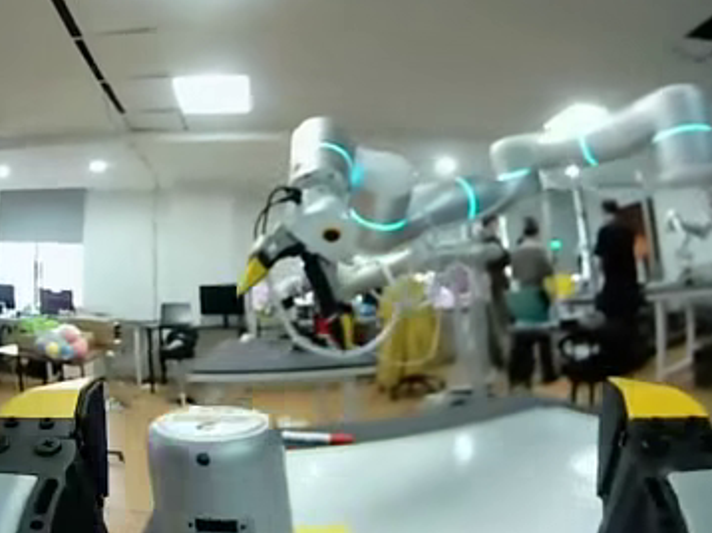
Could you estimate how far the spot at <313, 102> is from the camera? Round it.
11ft

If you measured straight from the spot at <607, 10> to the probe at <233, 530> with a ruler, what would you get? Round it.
10ft

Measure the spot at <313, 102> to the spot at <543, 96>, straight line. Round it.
7ft

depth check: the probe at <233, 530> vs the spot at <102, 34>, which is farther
The spot at <102, 34>

